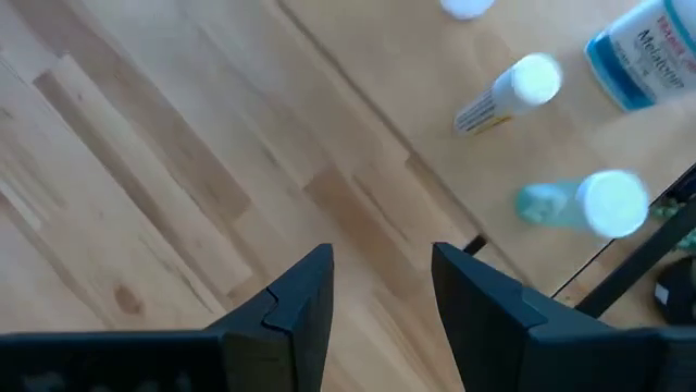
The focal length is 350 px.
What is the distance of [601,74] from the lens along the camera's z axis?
0.197m

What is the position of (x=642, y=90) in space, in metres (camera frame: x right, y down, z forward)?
(0.149, -0.055, 0.181)

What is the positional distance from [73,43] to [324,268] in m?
0.398

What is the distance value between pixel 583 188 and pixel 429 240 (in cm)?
21.0

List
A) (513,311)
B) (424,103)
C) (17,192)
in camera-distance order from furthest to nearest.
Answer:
(17,192)
(424,103)
(513,311)

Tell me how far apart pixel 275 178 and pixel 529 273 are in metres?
0.234

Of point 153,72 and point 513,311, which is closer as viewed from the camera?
point 513,311

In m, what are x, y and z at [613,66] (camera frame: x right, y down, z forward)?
(0.138, -0.069, 0.186)

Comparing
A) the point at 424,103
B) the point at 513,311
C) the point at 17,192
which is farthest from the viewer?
the point at 17,192

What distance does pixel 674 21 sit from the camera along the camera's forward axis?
149 mm

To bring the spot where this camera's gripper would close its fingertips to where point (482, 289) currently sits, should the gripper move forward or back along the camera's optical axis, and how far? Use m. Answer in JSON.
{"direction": "back", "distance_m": 0.035}

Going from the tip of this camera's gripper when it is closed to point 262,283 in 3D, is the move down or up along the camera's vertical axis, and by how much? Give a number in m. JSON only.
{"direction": "down", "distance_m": 0.065}

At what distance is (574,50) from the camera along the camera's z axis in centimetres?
20.3

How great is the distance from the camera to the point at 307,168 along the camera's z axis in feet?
1.120

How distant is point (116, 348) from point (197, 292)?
1.095ft

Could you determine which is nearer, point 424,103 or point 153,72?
point 424,103

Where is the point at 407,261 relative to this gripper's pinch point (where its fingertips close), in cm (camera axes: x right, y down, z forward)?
(4.0, 4.5, 23.6)

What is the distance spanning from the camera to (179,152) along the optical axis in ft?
1.103

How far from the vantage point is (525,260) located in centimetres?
19.9

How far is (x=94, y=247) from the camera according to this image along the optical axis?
1.083 feet

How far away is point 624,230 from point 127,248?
379 millimetres

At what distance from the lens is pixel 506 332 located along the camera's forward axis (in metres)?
0.065

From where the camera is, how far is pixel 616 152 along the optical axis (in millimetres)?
203

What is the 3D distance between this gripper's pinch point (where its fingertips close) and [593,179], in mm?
95

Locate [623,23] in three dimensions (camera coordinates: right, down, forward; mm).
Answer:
(133, -86, 173)

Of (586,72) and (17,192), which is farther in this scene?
(17,192)

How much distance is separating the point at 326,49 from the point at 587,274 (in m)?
0.339
